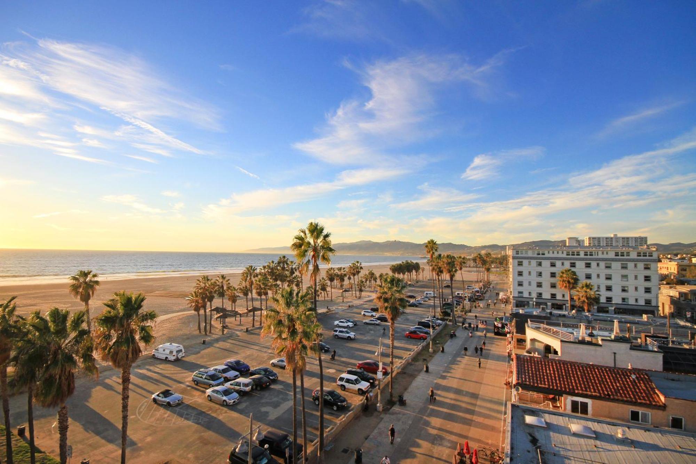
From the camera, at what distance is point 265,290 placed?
57.5 m

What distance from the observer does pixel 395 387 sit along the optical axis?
29750 mm

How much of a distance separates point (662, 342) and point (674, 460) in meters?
20.1

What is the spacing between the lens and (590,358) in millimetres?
24031

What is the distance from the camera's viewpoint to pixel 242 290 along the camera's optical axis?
6216 cm

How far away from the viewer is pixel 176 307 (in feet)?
236

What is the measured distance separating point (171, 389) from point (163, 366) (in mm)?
7306

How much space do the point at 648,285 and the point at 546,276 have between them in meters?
15.8

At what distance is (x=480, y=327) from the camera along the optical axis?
178ft

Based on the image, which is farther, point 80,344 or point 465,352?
point 465,352

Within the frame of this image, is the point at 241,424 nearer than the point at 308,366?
Yes

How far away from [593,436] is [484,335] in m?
34.2

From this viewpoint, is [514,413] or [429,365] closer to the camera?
[514,413]

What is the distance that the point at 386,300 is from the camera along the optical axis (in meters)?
28.8

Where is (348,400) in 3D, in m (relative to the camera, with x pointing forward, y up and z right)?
(27.81, -14.06, 0.04)

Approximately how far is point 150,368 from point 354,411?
75.6ft

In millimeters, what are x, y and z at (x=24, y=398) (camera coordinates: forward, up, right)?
(26781, -13399, -26001)

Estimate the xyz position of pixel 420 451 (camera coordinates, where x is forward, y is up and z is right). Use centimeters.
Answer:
(2038, -1343, 442)

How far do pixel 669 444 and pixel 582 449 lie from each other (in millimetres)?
4150

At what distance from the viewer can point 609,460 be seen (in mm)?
13969

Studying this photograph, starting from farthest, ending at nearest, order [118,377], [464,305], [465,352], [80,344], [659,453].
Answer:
[464,305], [465,352], [118,377], [80,344], [659,453]

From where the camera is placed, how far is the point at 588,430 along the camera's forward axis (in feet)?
52.2

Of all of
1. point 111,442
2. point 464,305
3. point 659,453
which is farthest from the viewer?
point 464,305
